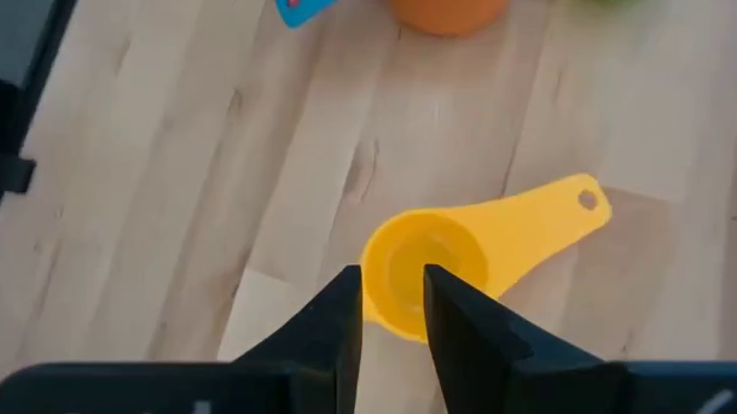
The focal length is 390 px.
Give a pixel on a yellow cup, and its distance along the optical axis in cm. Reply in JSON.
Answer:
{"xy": [399, 261], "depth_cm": 20.7}

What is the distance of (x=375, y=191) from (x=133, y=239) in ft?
0.541

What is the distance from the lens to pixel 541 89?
0.774 ft

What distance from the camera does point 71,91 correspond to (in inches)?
10.95

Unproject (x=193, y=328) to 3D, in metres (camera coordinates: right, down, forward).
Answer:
(-0.111, 0.077, 0.243)

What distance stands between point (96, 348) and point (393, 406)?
7.74 inches

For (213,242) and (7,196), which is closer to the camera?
(213,242)

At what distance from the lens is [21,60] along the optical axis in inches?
11.27

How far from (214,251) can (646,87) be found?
27.8 cm

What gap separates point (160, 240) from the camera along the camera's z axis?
0.831 feet

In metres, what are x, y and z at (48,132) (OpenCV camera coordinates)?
(-0.232, -0.054, 0.276)

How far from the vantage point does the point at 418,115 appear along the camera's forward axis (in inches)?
9.57

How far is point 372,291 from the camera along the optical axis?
20.0cm

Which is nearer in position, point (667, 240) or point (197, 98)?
point (667, 240)

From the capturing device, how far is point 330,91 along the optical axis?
25.2 cm

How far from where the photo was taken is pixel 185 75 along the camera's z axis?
0.878ft

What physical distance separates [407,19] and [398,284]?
6.39 inches
